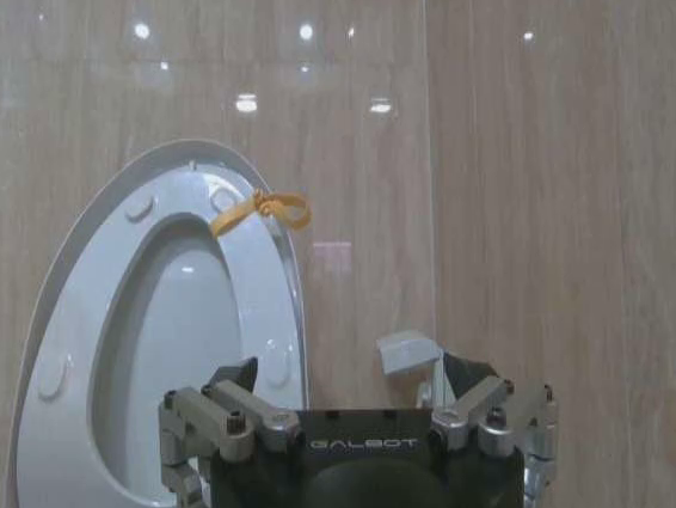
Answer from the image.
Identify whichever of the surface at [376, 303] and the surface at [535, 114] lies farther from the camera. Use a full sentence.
Between the surface at [535, 114] and the surface at [376, 303], the one that lies farther from the camera is the surface at [376, 303].
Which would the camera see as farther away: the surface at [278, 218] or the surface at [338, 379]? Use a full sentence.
When the surface at [278, 218] and the surface at [338, 379] are compared by camera distance, the farther is the surface at [338, 379].
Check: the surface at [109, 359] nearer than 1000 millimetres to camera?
yes
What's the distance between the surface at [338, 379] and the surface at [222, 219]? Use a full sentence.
The Euclidean distance from the surface at [338, 379] to the surface at [222, 219] measures 440 millimetres.
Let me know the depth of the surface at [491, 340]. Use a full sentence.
Seen from the camera, the surface at [491, 340] lies at a depth of 640 millimetres.
